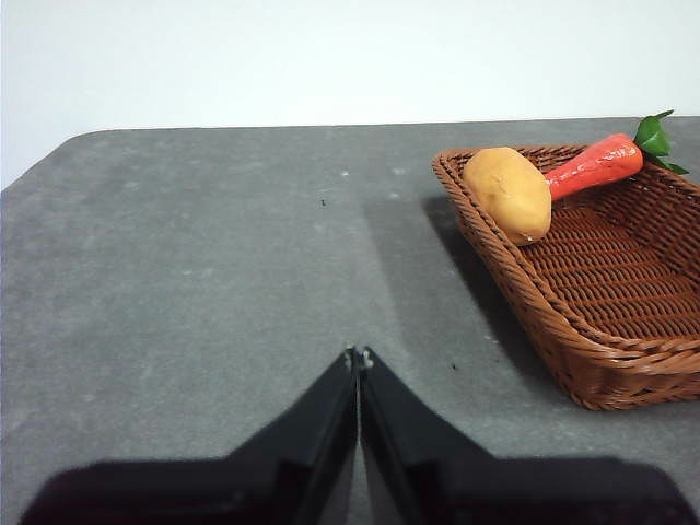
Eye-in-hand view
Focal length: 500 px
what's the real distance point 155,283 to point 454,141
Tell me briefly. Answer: The direct distance between point 155,283 and point 454,141 works out to 45.1 centimetres.
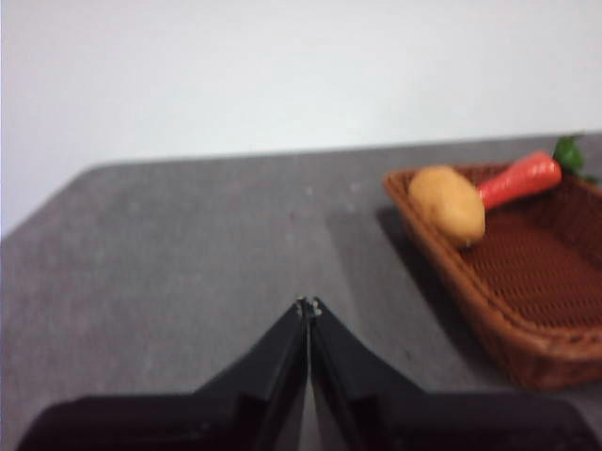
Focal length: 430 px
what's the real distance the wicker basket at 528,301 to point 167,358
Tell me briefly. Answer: The direct distance between the wicker basket at 528,301 and point 167,358 works out to 28.0 centimetres.
